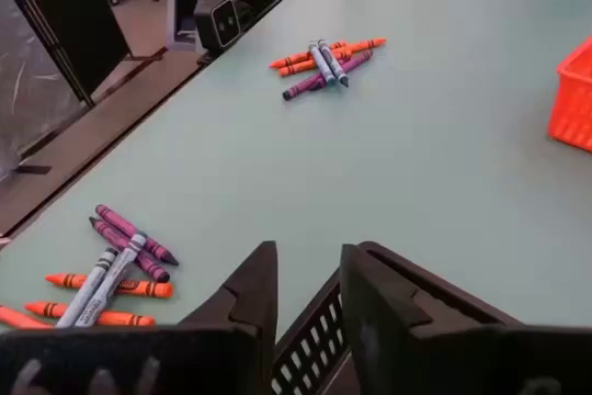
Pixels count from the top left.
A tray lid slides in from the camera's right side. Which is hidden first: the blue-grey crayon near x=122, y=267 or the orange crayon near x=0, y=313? the blue-grey crayon
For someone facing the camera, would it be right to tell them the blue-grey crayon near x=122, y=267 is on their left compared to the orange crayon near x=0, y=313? yes
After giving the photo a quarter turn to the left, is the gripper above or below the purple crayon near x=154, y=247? above
